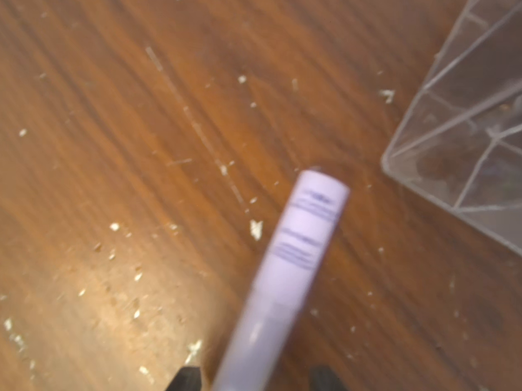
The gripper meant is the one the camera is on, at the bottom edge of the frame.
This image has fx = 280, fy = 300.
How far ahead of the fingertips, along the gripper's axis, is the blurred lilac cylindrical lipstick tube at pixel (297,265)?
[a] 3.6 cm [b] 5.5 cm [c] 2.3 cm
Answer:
c
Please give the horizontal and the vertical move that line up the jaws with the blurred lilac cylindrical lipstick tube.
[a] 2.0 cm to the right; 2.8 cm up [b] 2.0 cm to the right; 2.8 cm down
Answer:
a
